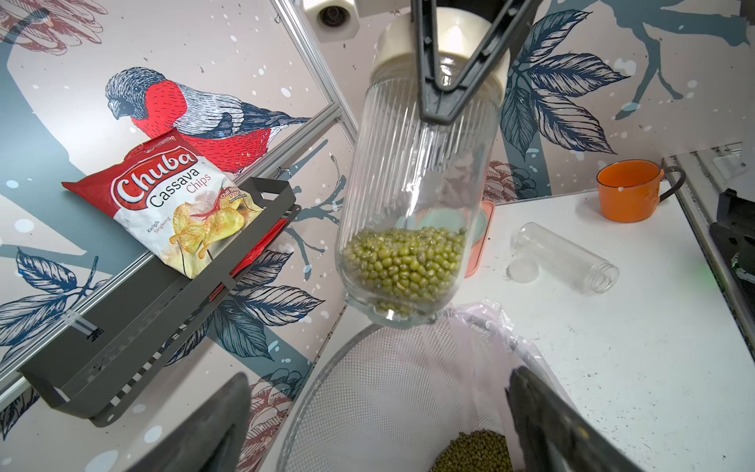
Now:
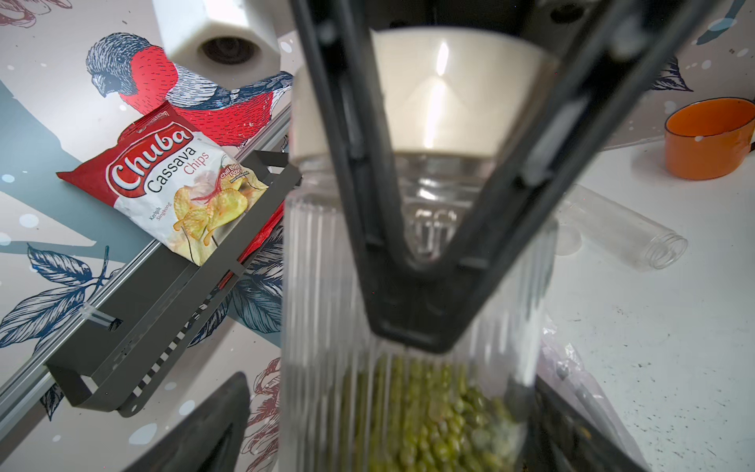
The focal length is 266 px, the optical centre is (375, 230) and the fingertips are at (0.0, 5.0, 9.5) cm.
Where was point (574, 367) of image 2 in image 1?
[521, 340]
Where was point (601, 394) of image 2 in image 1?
[541, 357]
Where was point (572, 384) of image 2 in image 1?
[520, 351]
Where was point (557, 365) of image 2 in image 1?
[509, 339]
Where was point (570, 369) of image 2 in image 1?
[518, 342]
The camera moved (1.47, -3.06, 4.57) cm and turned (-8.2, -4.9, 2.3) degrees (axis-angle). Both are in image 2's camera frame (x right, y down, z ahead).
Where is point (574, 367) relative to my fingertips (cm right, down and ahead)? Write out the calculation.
In image 1: (521, 340)
Lens distortion: small
Corrected for the turn = (521, 340) rotated by (8.2, 4.9, -2.3) degrees = (548, 296)
Parallax in y = 296 - 367 = -71 px
Pixels from centre = 296 - 230 = 66 px
Depth = (focal length * move down - pixels from centre * move ahead) / parallax = (266 * (-3.06) - 66 * 4.57) / (-71) = (-813.96 - 301.62) / (-71) = -1115.58 / (-71) = 15.7 cm
Right of the camera ~ 11.8 cm
Down from the camera ~ 7.7 cm
From the fingertips = (right, down, depth) - fingertips = (11.8, 7.7, 15.7) - (0.0, 5.0, 9.5) = (11.8, 2.7, 6.2) cm
Is that point where the fingertips would close? no
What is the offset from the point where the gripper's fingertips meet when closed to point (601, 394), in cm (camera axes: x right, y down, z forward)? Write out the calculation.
In image 1: (541, 357)
Lens distortion: small
Corrected for the turn = (541, 357) rotated by (8.2, 4.9, -2.3) degrees = (568, 312)
Parallax in y = 312 - 394 = -82 px
Pixels from centre = 312 - 230 = 82 px
Depth = (focal length * move down - pixels from centre * move ahead) / parallax = (266 * (-3.06) - 82 * 4.57) / (-82) = (-813.96 - 374.74) / (-82) = -1188.7 / (-82) = 14.5 cm
Right of the camera ~ 12.4 cm
Down from the camera ~ 8.4 cm
From the fingertips = (right, down, depth) - fingertips = (12.4, 8.4, 14.5) - (0.0, 5.0, 9.5) = (12.4, 3.4, 5.0) cm
Is that point where the fingertips would close? no
